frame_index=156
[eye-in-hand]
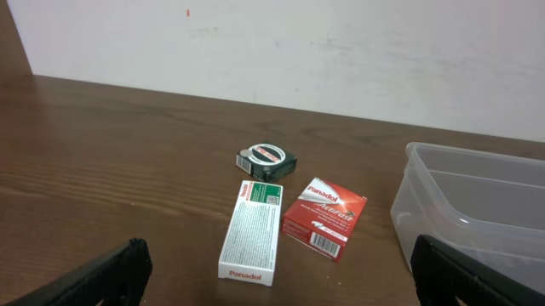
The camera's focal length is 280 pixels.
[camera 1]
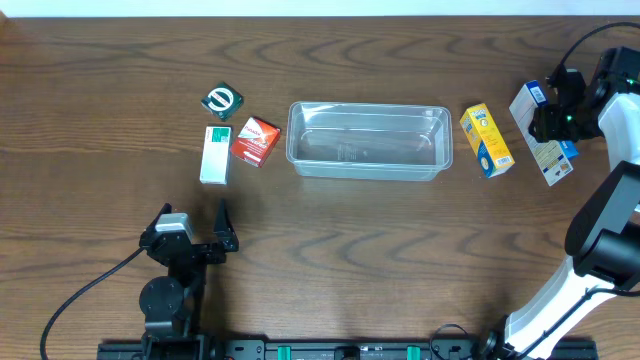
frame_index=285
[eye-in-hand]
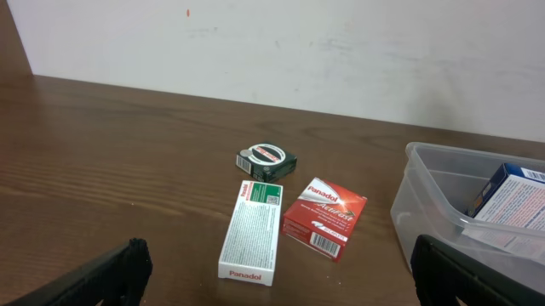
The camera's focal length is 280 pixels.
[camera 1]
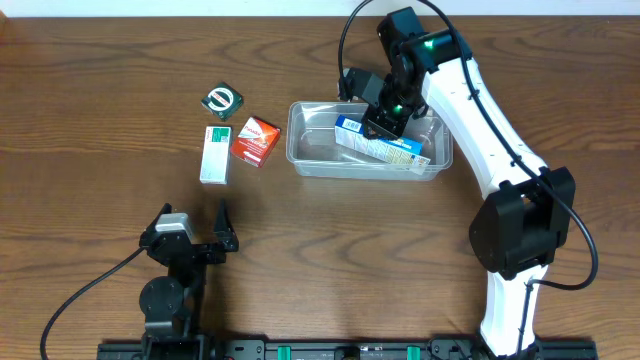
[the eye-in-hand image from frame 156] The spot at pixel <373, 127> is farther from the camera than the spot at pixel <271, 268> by 0.335 metres.
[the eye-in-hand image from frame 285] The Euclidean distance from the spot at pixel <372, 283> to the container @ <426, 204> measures 0.093 metres.
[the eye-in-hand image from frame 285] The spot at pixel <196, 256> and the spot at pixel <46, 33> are 0.585 metres apart.
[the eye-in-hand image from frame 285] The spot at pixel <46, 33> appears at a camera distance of 0.551 metres.
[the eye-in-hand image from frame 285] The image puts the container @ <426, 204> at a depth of 0.262 metres.
